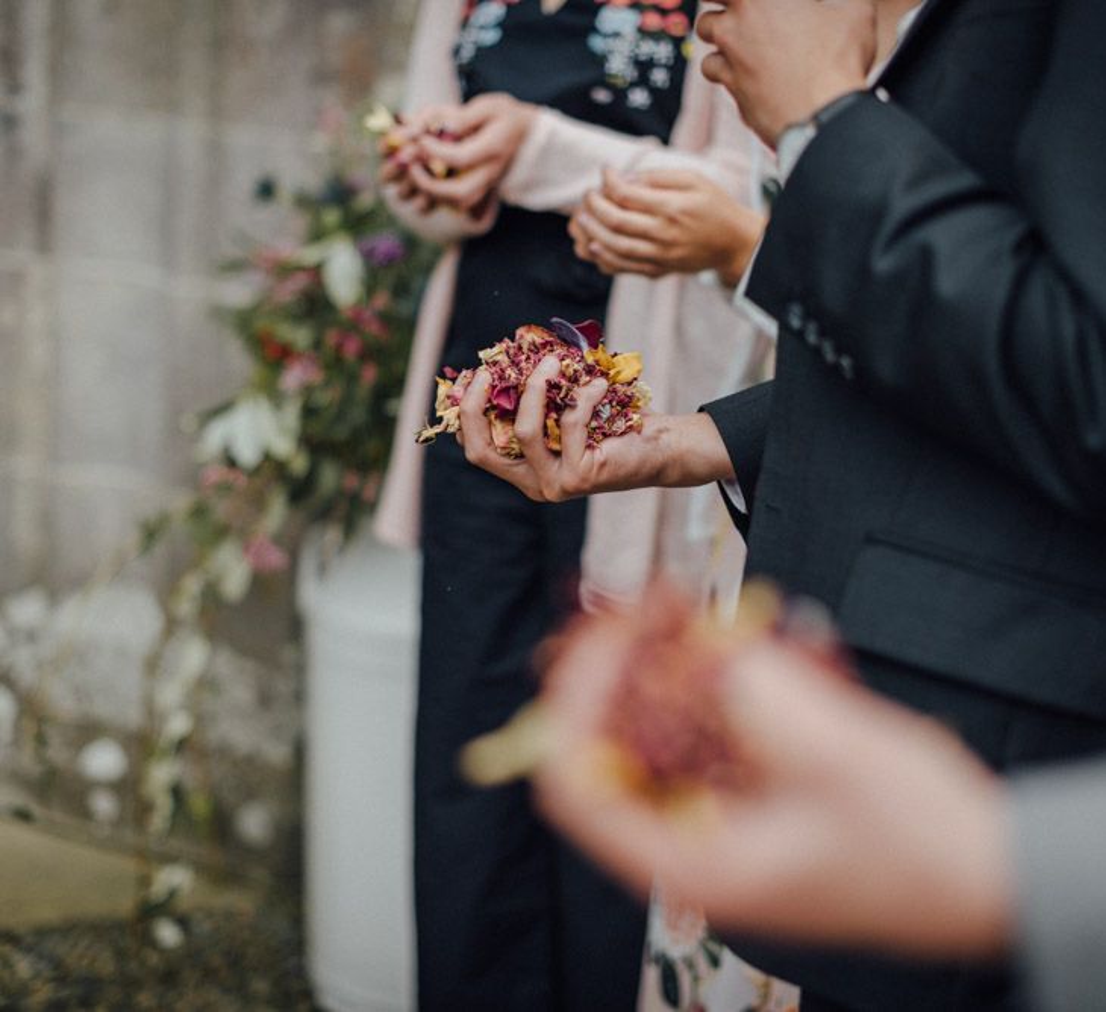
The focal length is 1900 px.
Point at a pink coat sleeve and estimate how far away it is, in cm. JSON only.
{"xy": [594, 149], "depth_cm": 170.6}
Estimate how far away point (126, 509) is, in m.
2.542
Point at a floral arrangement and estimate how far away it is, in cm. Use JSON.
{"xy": [284, 432], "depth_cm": 212.8}
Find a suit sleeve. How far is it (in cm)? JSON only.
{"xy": [743, 441], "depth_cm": 134.6}
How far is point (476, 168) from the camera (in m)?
1.719
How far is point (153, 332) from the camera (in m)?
2.468
